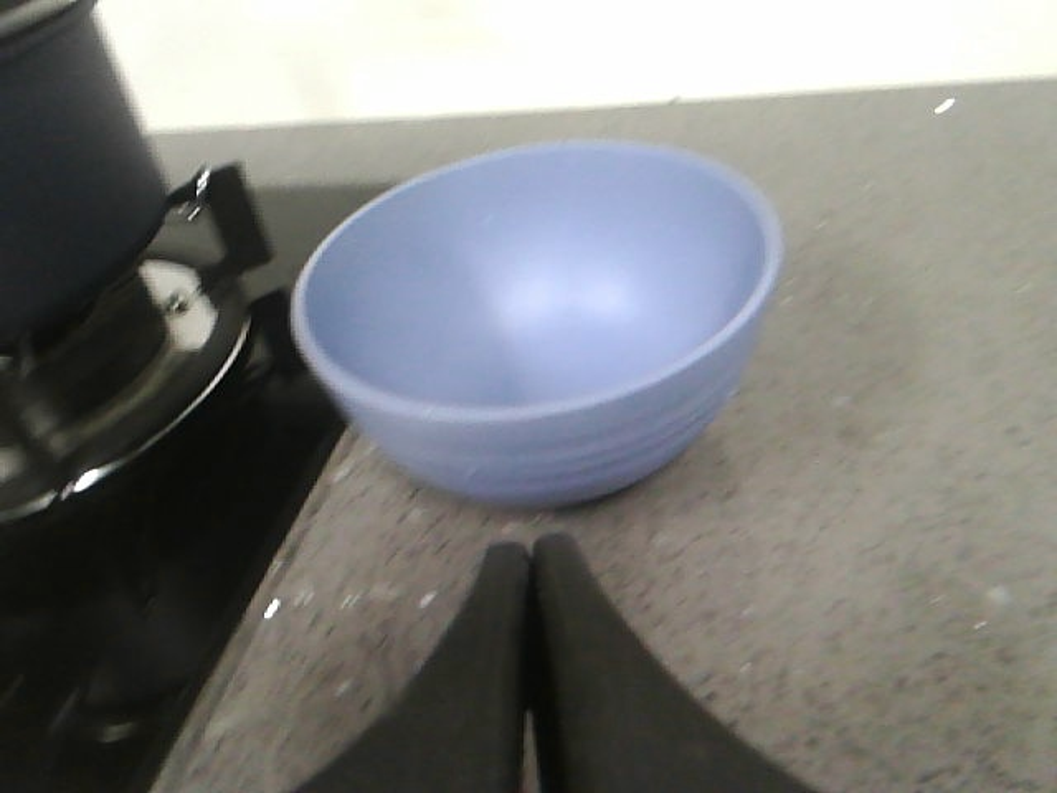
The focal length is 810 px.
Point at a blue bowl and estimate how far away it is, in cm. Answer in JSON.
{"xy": [530, 321], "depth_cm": 31.8}
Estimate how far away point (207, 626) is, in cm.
24.7
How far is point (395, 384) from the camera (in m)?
0.28
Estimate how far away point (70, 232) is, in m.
0.27
